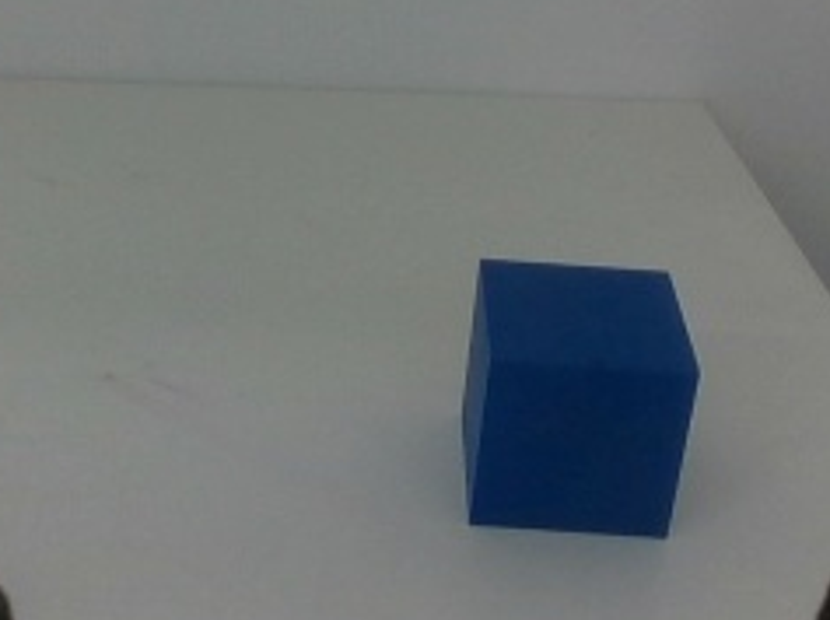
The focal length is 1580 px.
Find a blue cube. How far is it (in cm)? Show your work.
Pixel: (576, 394)
Edge pixels: (572, 529), (590, 267)
Size in the image = √((590 − 572)² + (529 − 267)²) = 263 px
Actual size ≈ 6.7 cm
Depth = focal length × actual size / size in the image = 1580 × 6.7 / 263 = 40.3 cm
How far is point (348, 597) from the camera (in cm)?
36.8
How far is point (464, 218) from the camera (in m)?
0.55
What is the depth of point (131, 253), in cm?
51.2
